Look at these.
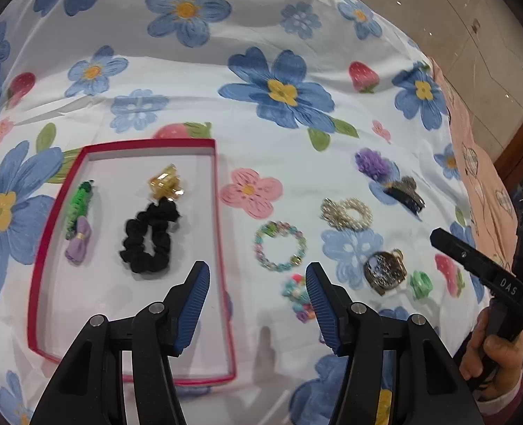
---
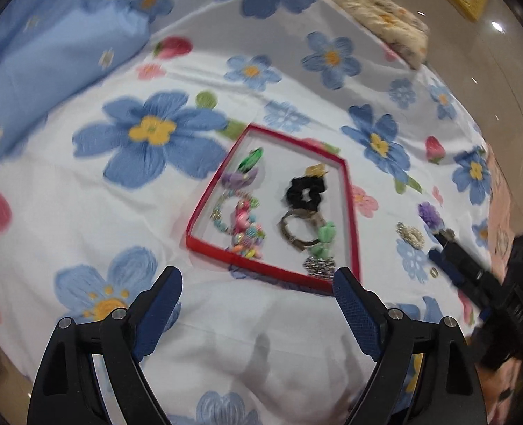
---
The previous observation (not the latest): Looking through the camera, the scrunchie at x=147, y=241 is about twenty centimetres away.
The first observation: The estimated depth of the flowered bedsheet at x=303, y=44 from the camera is forty-two centimetres.
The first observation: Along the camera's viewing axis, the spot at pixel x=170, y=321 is seven centimetres out.
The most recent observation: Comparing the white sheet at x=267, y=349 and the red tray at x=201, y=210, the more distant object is the red tray.
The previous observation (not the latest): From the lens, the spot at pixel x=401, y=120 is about fifty-three centimetres away.
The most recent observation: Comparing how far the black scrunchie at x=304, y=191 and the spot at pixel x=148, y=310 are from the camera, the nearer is the spot at pixel x=148, y=310.
